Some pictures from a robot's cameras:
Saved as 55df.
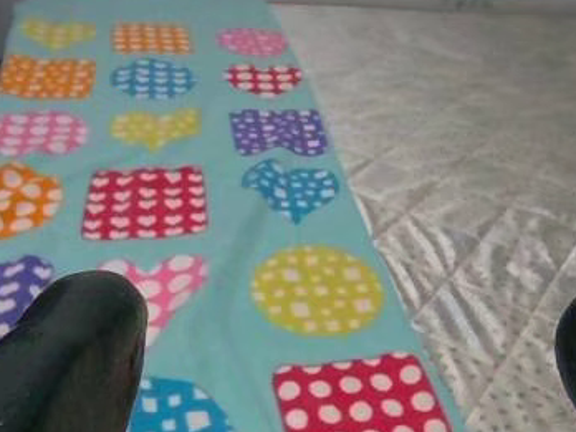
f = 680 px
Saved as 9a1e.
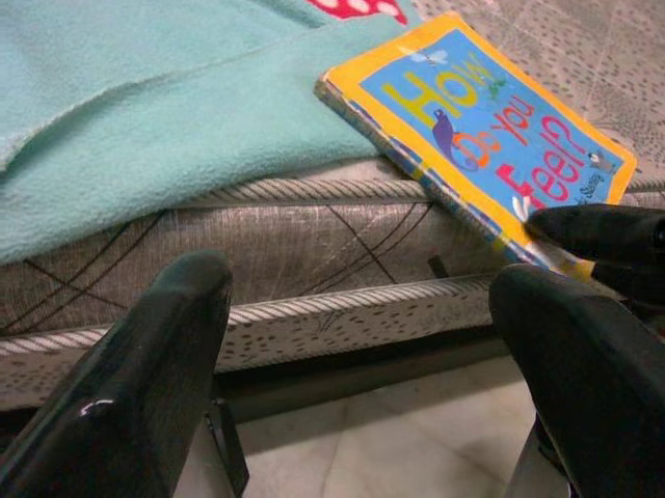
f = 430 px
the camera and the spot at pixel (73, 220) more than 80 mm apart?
yes
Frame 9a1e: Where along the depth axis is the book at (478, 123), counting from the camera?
281 mm
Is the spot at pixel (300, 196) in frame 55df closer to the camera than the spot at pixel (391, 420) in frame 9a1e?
no
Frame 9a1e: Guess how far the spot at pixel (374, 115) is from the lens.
247 mm
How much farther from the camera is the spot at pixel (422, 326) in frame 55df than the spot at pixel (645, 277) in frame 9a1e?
459 mm
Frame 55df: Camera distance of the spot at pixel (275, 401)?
563 mm
